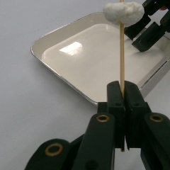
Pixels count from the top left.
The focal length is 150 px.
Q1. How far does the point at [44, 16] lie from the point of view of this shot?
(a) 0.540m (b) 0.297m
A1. (b)

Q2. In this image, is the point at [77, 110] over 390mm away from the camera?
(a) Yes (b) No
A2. (b)

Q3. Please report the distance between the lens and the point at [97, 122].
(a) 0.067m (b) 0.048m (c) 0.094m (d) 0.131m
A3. (a)

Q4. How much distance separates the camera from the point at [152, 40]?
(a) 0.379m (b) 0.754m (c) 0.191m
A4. (c)

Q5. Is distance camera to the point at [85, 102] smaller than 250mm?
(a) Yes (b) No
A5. (a)

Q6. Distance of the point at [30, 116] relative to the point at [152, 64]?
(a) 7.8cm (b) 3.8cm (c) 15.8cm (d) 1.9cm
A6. (c)

